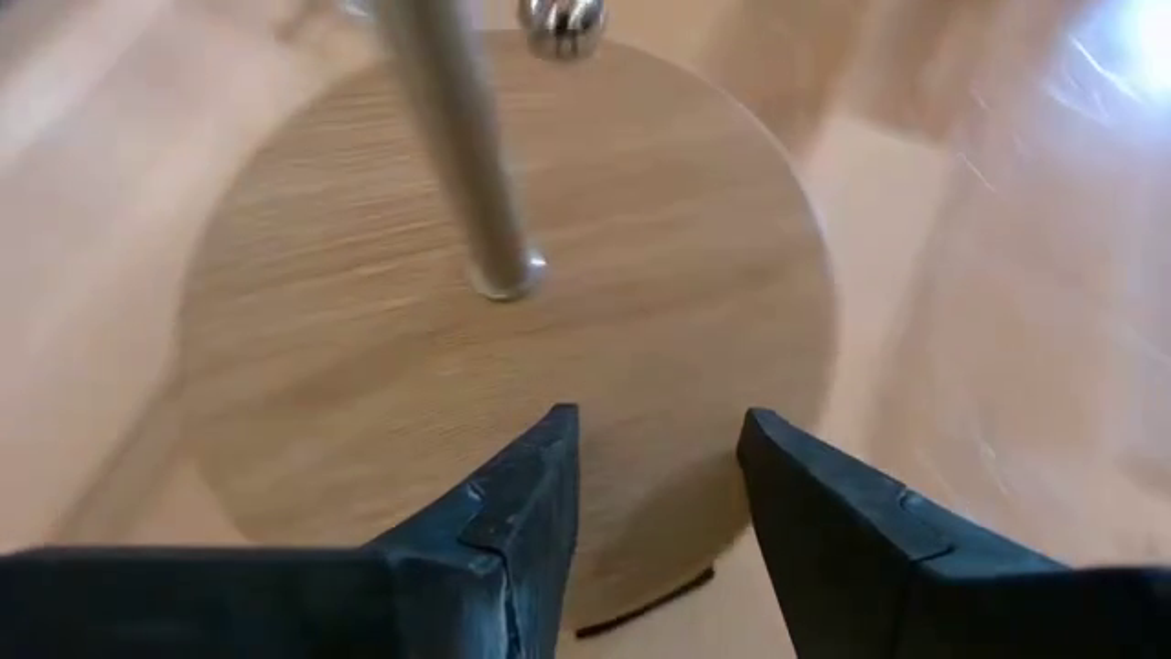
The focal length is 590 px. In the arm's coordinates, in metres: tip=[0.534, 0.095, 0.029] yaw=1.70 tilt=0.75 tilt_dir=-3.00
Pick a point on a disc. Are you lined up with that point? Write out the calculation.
Disc: at (368, 378)
Spot straight below the gripper: (644, 441)
Error right in the image ~ -0.054 m
Error up in the image ~ 0.013 m
Image right, in the arm's axes = (cos(yaw), sin(yaw)) = (cos(1.70), sin(1.70)) = (-0.129, 0.992)
Image up, in the arm's axes = (-sin(yaw), cos(yaw)) = (-0.992, -0.129)
Move = error right * image right + error up * image up = -0.054 * (-0.129, 0.992) + 0.013 * (-0.992, -0.129) = (-0.006, -0.055) m
Target = tip + move = (0.534, 0.095) + (-0.006, -0.055) = (0.528, 0.040) m
Distance to move = sqrt((-0.006)**2 + (-0.055)**2) = 0.055 m
Lined up (within 0.02 m)? 0.055 >= 0.02, so no
